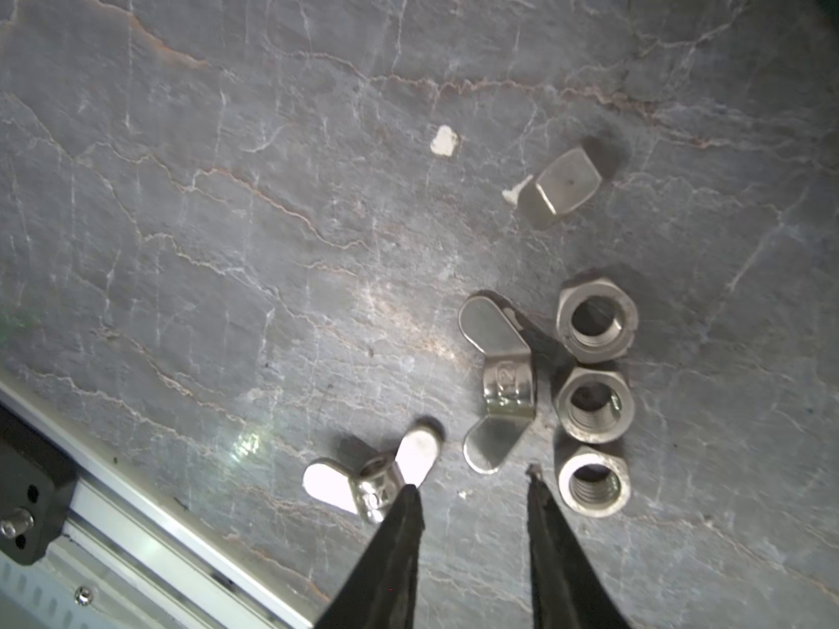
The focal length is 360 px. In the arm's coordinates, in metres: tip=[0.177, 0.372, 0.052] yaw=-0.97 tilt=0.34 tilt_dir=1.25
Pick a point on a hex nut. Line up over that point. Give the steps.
Hex nut: at (593, 483)
Going straight down, the gripper lands at: (485, 445)
Offset right in the picture ≈ 0.037 m
Offset up in the picture ≈ -0.020 m
Picture right, in the arm's axes = (cos(yaw), sin(yaw)) = (cos(-0.97), sin(-0.97)) = (0.565, -0.825)
Picture up, in the arm's axes = (-sin(yaw), cos(yaw)) = (0.825, 0.565)
Move = offset right × picture right + offset up × picture up = 0.037 × (0.565, -0.825) + (-0.020) × (0.825, 0.565) = (0.004, -0.042) m
New position = tip + move = (0.177, 0.372) + (0.004, -0.042) = (0.181, 0.330) m
Length of the move = √(0.004² + (-0.042)²) = 0.042 m
Lined up to begin with (within 0.02 m)? 0.042 ≥ 0.02, so no
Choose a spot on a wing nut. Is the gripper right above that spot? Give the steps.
Wing nut: at (370, 485)
Going straight down, the gripper lands at: (485, 445)
Offset right in the picture ≈ -0.043 m
Offset up in the picture ≈ -0.020 m
Picture right, in the arm's axes = (cos(yaw), sin(yaw)) = (cos(-0.97), sin(-0.97)) = (0.565, -0.825)
Picture up, in the arm's axes = (-sin(yaw), cos(yaw)) = (0.825, 0.565)
Move = offset right × picture right + offset up × picture up = -0.043 × (0.565, -0.825) + (-0.020) × (0.825, 0.565) = (-0.041, 0.024) m
New position = tip + move = (0.177, 0.372) + (-0.041, 0.024) = (0.136, 0.396) m
Length of the move = √((-0.041)² + 0.024²) = 0.048 m
Lined up (within 0.02 m)? 0.048 ≥ 0.02, so no
